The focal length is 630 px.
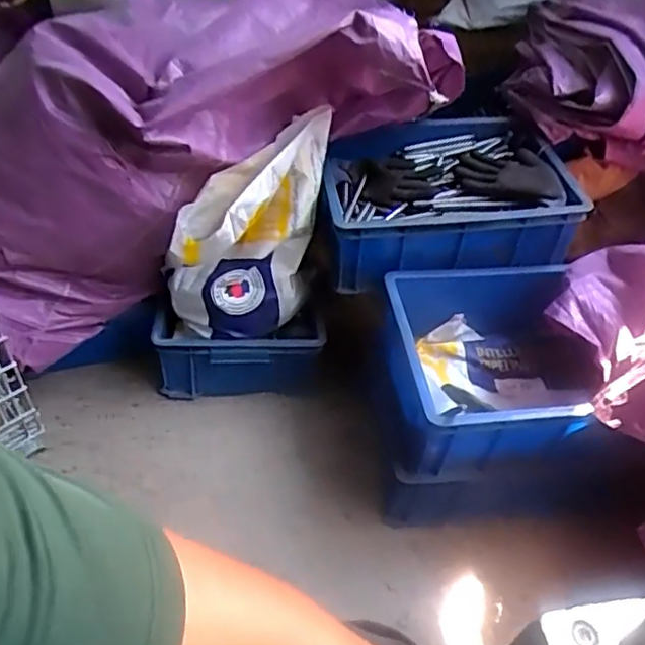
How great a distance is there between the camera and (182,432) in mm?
1113

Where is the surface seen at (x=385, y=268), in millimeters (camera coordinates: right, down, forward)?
(101, -87, 1027)

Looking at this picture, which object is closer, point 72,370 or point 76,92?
point 76,92

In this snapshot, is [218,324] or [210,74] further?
[218,324]

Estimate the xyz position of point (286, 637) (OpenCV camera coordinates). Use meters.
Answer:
(-0.018, 0.154, 0.309)

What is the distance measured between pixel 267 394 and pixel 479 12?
87.4 centimetres

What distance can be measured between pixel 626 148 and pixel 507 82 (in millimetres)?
266

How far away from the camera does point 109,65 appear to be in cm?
85.5

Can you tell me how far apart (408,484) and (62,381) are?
670mm

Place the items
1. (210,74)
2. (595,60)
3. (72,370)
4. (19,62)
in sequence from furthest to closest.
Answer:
(72,370) > (595,60) > (19,62) > (210,74)

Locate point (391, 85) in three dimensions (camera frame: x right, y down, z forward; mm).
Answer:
(109, -378, 1014)

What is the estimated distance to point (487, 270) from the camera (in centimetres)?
104.3

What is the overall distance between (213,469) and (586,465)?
0.583 m

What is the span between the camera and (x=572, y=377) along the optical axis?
1066 millimetres

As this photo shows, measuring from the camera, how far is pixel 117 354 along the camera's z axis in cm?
120.6

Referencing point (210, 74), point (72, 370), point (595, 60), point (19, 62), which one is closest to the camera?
point (210, 74)

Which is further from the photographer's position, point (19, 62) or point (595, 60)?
point (595, 60)

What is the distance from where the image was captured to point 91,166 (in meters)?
0.843

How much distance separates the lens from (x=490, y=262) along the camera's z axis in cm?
104.8

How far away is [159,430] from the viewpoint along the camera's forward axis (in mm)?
1112

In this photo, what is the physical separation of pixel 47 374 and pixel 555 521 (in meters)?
0.924

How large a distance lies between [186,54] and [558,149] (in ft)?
2.224

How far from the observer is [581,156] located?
1163mm
